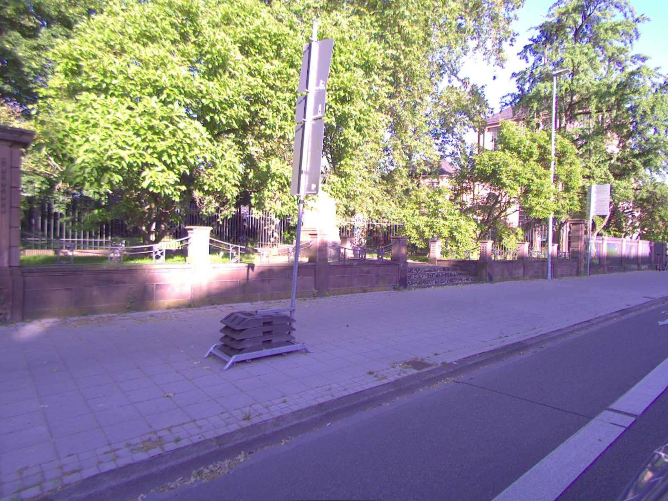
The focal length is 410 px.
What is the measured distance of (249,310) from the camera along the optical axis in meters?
7.58

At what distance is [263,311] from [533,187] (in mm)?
13963

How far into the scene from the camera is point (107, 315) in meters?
6.73

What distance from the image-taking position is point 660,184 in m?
27.3

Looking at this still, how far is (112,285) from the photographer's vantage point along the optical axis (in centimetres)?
696

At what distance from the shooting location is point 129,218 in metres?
10.7

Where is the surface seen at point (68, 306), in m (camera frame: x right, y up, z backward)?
(-4.19, -0.85, -6.54)

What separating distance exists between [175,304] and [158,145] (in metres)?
3.02

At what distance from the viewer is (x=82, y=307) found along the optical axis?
6.68 m

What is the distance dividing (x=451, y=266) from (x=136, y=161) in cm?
1204

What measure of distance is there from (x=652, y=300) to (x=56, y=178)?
47.5ft

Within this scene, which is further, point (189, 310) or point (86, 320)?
point (189, 310)

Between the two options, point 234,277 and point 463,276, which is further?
point 463,276

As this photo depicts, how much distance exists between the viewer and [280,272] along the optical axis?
30.0 ft

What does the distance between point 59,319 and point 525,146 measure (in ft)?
59.4

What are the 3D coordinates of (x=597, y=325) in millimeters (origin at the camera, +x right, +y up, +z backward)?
(5068, -1400, -7991)

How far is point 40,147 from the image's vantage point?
5857mm

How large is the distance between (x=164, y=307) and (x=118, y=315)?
90cm

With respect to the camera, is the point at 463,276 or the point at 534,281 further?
the point at 534,281

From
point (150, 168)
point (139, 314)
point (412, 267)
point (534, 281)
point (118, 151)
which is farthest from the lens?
point (534, 281)

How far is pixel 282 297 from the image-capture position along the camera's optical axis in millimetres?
9195

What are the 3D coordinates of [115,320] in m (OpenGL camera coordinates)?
(-3.32, -1.03, -6.32)

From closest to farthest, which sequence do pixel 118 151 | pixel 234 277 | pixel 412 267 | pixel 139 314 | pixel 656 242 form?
pixel 118 151
pixel 139 314
pixel 234 277
pixel 412 267
pixel 656 242
